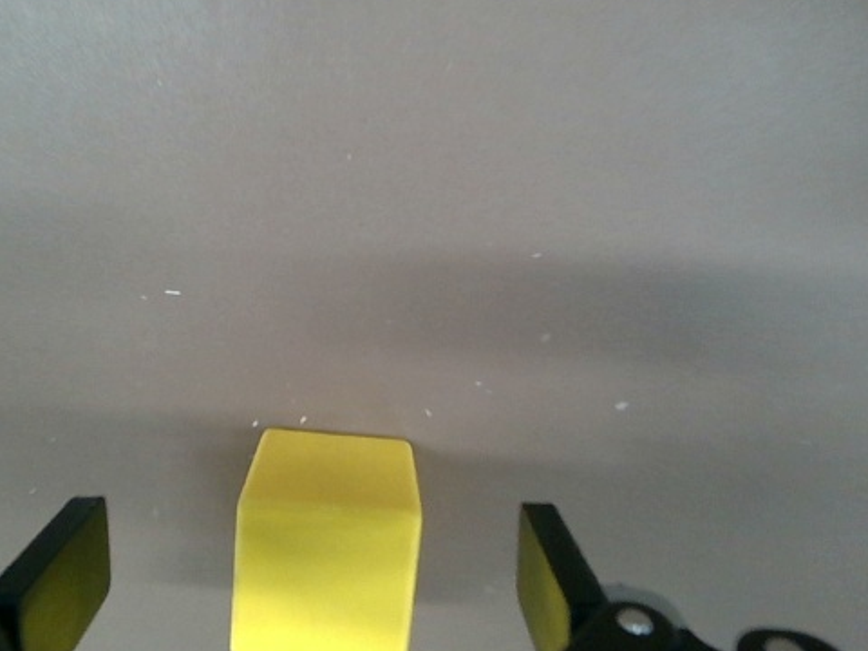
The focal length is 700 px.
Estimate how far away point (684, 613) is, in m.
0.242
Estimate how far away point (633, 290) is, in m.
0.222
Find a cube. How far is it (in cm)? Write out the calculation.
Location: (328, 574)
Opposite edges: (235, 543), (419, 560)
Size in pixels = sqrt((419 - 235)^2 + (560 - 543)^2) = 185 px
True size: about 4.9 cm
Distance = focal length * true size / size in pixels = 700 * 4.9 / 185 = 18.5 cm
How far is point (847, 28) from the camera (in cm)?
20.8
